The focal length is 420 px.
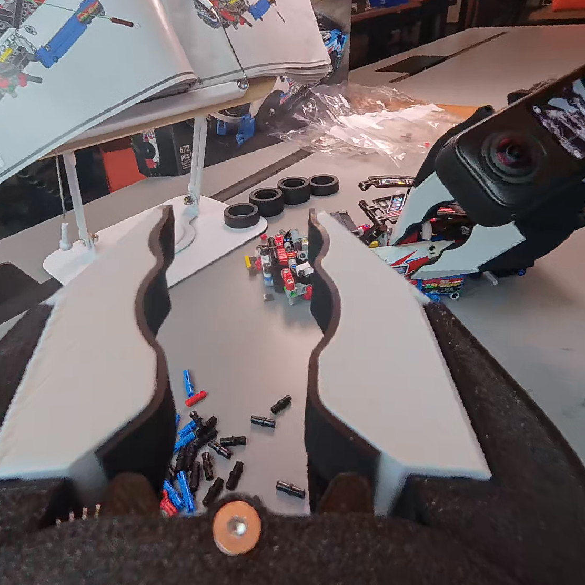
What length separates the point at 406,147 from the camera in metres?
0.615

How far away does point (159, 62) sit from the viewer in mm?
307

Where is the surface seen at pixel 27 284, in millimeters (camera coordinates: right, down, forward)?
(-282, -10, 423)

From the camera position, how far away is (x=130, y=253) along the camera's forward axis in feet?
0.346

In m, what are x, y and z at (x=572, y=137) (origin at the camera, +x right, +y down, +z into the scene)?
(0.115, -0.066, 0.184)

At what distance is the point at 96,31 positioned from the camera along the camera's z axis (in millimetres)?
287

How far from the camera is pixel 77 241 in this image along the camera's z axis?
49.3 centimetres

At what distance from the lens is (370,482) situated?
71mm

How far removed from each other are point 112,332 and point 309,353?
0.846 ft

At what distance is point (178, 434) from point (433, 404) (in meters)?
0.232

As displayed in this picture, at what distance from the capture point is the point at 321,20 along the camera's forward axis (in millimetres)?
685

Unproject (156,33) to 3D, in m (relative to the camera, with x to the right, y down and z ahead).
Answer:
(-0.108, -0.205, 0.308)

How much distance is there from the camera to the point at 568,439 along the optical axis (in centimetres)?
27.6

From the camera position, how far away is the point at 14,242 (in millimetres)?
497
